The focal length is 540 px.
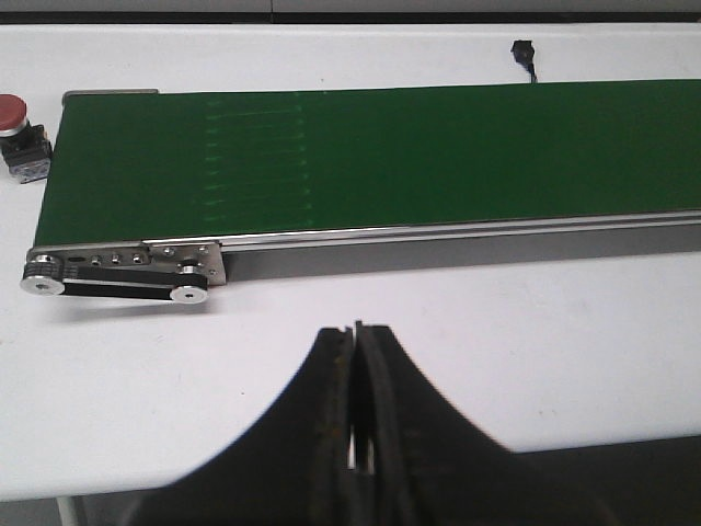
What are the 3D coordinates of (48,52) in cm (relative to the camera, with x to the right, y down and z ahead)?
(-32.2, -19.8, 57.6)

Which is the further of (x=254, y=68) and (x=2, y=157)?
(x=254, y=68)

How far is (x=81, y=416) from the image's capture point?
38.6 cm

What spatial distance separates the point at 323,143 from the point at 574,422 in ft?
0.958

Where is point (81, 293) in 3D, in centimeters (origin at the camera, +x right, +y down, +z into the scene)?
(-19.5, 3.9, 39.1)

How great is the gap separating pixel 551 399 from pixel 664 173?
0.210m

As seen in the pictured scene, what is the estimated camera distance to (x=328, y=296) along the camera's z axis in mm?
450

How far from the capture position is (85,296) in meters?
0.435

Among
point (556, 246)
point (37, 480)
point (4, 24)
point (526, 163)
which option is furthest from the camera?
point (4, 24)

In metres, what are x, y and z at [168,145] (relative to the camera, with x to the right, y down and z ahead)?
(-0.148, -0.075, 0.435)

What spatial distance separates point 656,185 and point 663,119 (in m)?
0.080

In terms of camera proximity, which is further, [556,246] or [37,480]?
[556,246]

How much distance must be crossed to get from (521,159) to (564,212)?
58 mm

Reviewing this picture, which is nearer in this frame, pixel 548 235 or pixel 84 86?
pixel 548 235

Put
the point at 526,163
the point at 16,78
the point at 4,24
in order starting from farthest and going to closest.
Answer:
1. the point at 4,24
2. the point at 16,78
3. the point at 526,163

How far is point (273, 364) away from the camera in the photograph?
0.416 metres

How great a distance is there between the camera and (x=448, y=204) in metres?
0.419

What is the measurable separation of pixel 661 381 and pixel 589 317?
2.76 inches

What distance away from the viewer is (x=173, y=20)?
0.618m

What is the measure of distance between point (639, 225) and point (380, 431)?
0.429 meters

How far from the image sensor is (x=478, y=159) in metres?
0.445

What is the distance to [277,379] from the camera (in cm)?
41.0

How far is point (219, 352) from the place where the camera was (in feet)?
1.371
